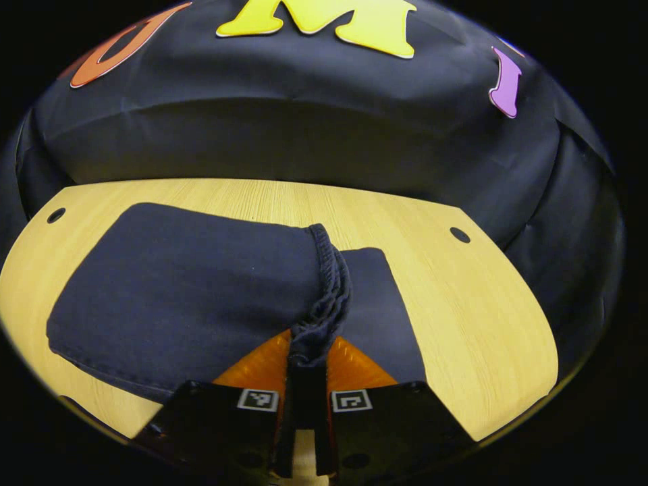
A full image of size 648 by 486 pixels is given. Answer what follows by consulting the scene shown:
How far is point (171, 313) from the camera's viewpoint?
0.129 meters

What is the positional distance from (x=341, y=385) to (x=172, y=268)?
17.3cm

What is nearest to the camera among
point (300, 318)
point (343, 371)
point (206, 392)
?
point (206, 392)

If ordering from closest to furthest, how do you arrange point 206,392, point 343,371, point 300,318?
point 206,392
point 343,371
point 300,318

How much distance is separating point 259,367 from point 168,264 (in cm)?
14.4

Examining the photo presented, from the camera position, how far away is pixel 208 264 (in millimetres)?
172

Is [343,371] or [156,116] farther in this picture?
[156,116]

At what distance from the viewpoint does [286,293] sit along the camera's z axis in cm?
16.9

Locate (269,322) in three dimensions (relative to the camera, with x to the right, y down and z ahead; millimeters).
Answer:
(-40, 69, 149)

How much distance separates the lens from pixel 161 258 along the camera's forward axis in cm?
16.3

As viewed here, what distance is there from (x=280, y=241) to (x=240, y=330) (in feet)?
0.348

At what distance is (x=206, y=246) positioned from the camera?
7.38 inches

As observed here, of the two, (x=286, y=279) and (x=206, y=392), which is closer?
(x=206, y=392)

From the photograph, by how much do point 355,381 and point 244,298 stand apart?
11.4cm

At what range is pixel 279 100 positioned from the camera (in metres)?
0.250

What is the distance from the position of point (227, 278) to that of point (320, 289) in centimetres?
8.0

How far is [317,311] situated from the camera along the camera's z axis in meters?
0.155

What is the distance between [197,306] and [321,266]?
0.372 feet

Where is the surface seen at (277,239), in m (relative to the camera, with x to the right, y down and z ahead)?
(-0.048, -0.004, 0.215)

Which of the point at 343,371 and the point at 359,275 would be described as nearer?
the point at 343,371

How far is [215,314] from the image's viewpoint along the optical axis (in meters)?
0.141

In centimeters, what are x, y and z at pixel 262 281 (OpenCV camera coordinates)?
(-5.1, 3.7, 17.1)

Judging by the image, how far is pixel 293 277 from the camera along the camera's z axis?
18.1 cm
